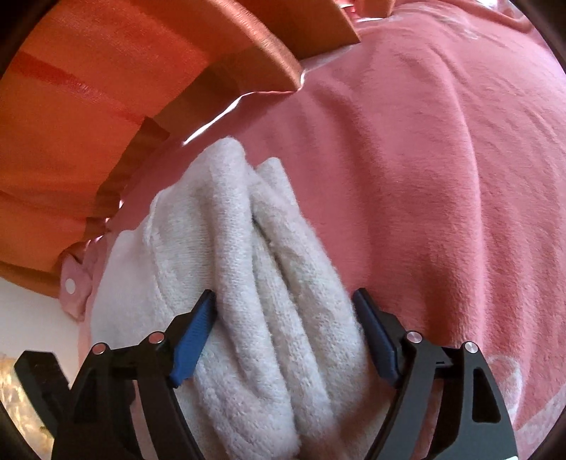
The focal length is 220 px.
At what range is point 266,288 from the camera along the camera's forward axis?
0.101 meters

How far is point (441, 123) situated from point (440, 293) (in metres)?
0.116

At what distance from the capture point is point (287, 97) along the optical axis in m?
0.212

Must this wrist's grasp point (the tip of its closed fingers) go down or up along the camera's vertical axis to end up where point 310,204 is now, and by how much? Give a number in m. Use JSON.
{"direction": "up", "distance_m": 0.059}

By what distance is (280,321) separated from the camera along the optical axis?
9.4 cm

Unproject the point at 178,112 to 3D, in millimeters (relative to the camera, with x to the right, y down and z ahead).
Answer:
(-163, -191, 269)

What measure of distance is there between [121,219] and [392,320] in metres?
0.557

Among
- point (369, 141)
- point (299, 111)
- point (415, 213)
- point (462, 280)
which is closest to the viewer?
point (462, 280)

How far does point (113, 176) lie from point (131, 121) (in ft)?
0.503

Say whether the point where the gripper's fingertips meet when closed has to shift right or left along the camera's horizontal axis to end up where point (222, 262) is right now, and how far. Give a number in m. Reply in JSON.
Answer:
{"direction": "left", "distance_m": 0.030}

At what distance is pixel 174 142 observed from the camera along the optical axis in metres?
0.359

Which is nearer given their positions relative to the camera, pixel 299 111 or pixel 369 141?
pixel 369 141

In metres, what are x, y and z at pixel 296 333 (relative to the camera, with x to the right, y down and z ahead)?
(0.006, 0.043, 0.091)

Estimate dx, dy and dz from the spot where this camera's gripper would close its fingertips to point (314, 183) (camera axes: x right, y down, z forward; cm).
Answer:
(2.1, -7.5, 2.5)

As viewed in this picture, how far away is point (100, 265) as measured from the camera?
447 mm

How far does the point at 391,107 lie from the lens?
0.445ft

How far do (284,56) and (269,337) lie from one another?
0.259 metres

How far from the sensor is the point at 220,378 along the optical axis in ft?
0.270

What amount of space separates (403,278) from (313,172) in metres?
0.098

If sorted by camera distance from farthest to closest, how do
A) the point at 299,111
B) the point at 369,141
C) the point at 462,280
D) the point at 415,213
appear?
the point at 299,111
the point at 369,141
the point at 415,213
the point at 462,280

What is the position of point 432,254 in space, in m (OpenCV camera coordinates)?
(0.079, 0.010, 0.096)

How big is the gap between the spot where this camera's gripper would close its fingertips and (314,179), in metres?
0.085

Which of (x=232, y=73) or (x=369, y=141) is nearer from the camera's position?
(x=369, y=141)

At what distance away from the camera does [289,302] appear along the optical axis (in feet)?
0.325

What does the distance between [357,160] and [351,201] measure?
32 millimetres

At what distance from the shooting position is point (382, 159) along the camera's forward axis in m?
0.129

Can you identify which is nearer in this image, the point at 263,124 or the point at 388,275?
the point at 388,275
